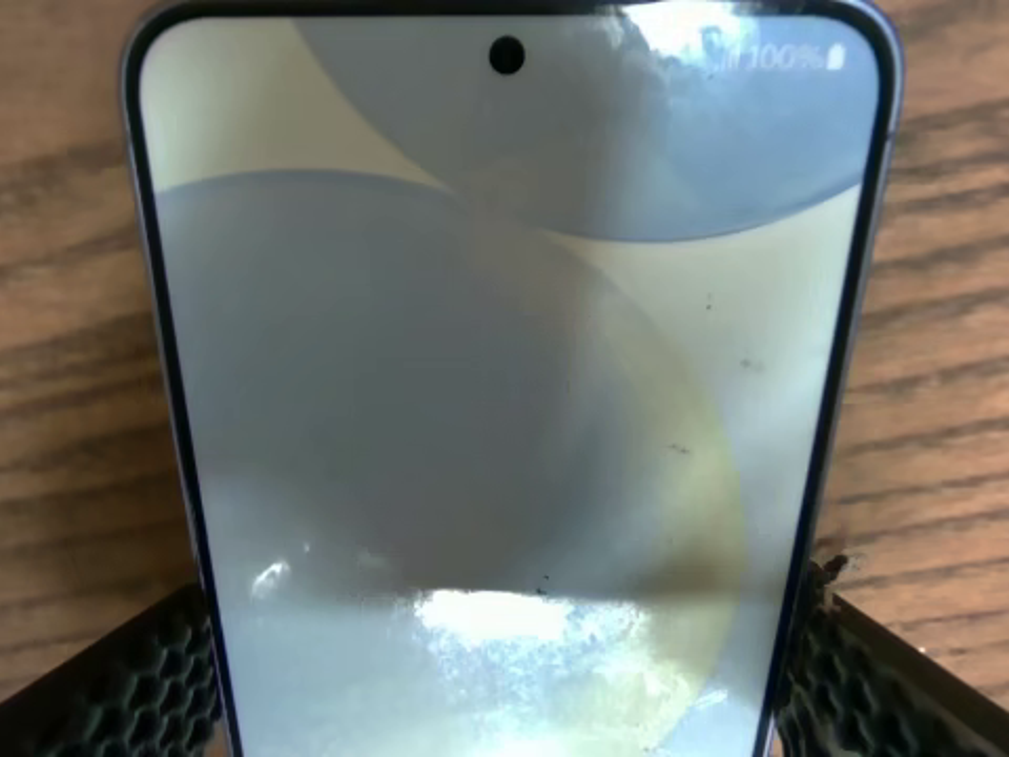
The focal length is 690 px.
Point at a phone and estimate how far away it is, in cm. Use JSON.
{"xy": [509, 209], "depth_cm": 6.8}
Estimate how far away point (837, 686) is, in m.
0.077
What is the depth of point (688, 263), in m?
0.070
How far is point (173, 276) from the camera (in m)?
0.071
